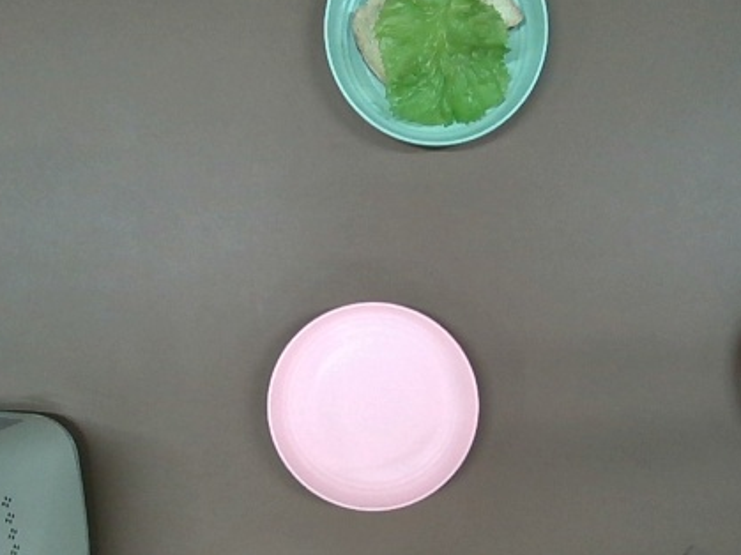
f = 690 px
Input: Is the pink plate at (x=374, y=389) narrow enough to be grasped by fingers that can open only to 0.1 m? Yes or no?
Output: no
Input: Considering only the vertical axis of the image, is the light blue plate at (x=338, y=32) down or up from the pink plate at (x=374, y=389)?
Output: up
